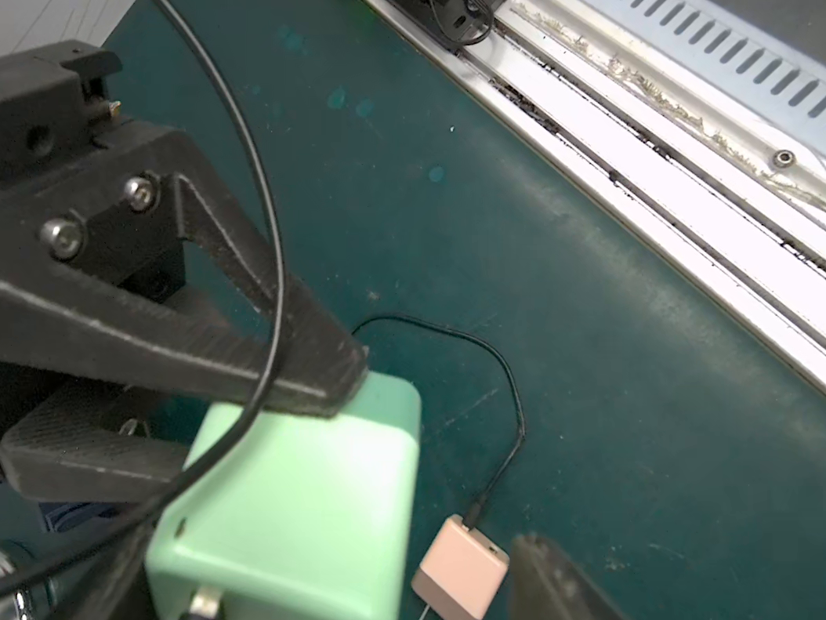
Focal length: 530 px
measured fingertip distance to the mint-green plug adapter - 16 mm
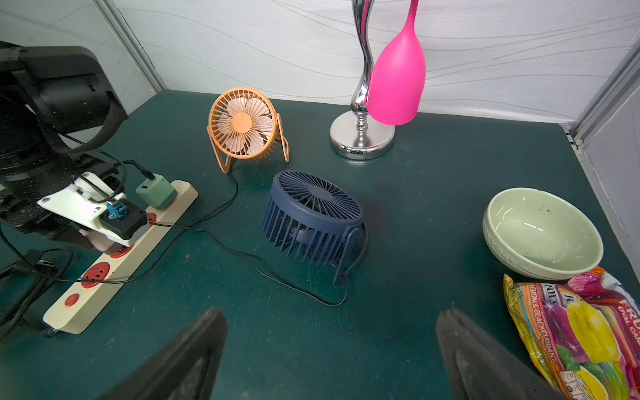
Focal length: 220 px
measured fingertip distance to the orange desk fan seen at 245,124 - 411 mm
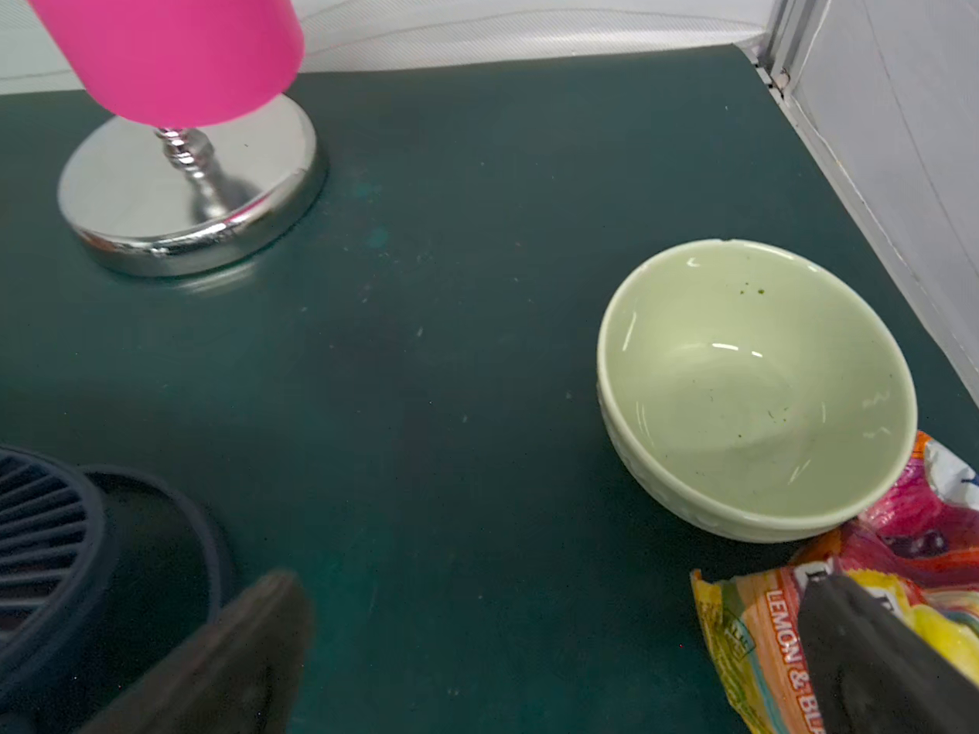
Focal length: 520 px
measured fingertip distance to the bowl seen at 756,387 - 180 mm
